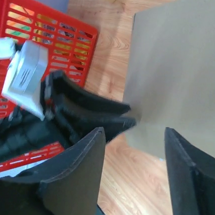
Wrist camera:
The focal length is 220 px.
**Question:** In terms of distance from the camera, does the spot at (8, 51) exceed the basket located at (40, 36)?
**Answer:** no

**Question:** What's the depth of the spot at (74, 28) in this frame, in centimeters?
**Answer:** 50.7 centimeters from the camera.

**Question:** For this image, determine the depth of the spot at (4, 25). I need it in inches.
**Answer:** Close to 16.3 inches.

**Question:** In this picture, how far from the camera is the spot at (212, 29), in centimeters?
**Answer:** 24.5 centimeters.

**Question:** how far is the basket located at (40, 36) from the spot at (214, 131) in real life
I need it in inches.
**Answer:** Approximately 15.2 inches.

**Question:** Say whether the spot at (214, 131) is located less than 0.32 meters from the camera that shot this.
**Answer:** yes

